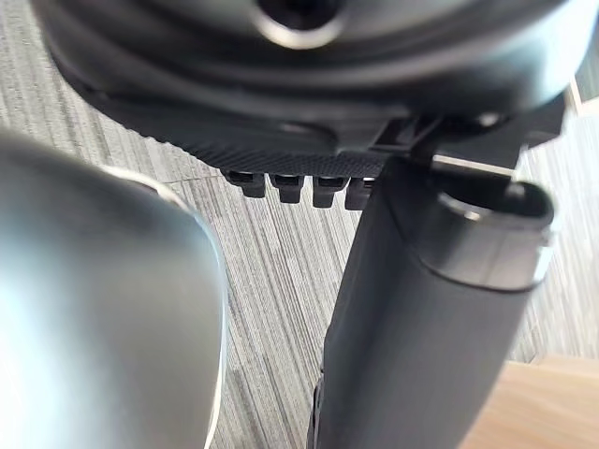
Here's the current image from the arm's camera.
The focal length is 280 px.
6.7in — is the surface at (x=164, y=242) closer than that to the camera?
Yes.
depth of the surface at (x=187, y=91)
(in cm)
4.6cm.
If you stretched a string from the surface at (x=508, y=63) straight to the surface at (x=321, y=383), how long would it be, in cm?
About 7.3cm, straight-line.
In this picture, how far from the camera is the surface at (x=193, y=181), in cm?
Its depth is about 61.1cm.
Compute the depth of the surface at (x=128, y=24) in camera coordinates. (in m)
It's about 0.038m away.
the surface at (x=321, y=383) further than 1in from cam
Yes.
